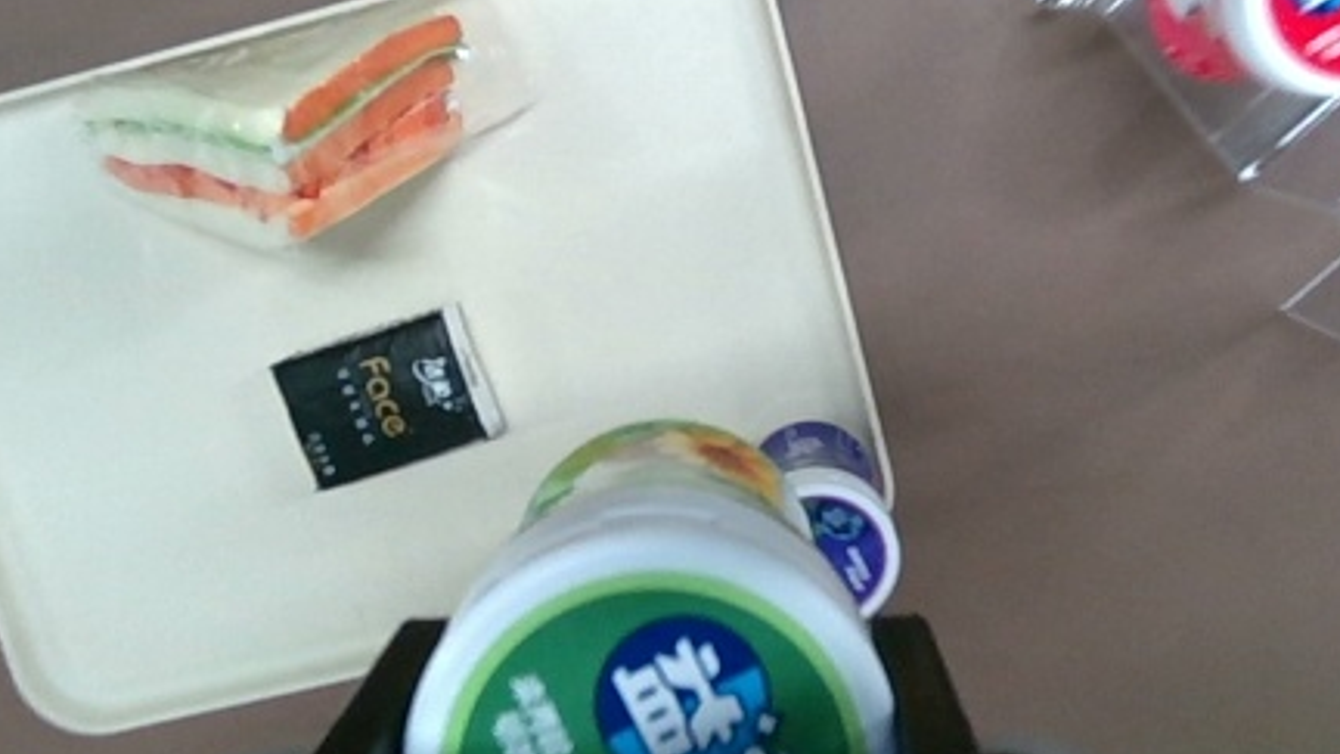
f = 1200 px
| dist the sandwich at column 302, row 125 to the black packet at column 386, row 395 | 12.4 cm |
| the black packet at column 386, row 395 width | 7.2 cm |
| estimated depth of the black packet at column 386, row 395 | 46.1 cm |
